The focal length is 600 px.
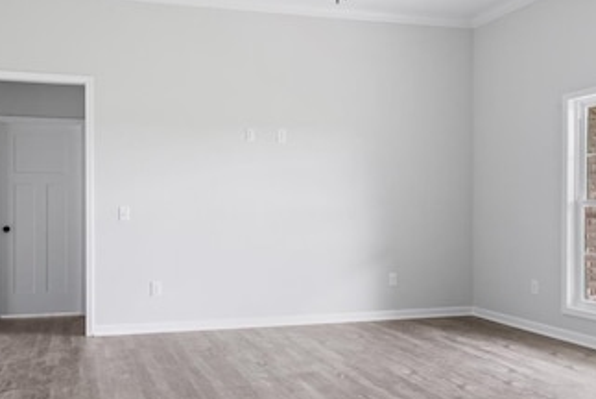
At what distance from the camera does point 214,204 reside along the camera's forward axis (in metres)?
5.33

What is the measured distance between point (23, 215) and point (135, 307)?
1948 millimetres

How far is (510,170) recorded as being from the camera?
571cm

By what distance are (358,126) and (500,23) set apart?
164 centimetres

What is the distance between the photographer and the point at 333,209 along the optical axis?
18.8 feet

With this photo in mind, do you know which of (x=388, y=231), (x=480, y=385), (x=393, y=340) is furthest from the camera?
(x=388, y=231)

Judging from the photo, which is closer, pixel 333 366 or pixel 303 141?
pixel 333 366

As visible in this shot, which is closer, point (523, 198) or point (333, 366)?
point (333, 366)

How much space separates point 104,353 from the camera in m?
4.32

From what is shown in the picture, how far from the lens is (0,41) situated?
4736 millimetres

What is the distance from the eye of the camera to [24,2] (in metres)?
4.81

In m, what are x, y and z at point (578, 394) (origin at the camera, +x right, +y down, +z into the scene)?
(1.62, 1.13, 3.56)

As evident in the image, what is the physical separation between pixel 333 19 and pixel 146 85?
6.31 ft

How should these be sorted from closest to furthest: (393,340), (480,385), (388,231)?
(480,385), (393,340), (388,231)

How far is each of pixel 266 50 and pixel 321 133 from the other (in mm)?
931

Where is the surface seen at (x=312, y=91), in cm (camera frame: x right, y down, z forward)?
(13, -102, 571)

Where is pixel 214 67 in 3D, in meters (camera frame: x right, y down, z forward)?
(-0.76, -1.19, 5.37)

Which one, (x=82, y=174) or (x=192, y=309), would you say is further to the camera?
(x=82, y=174)

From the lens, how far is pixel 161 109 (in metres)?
5.18

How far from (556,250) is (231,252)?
2765 millimetres

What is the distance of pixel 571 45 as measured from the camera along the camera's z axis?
5.02 m

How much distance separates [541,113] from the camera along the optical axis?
5.34 meters

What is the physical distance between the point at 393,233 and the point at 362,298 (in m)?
0.71
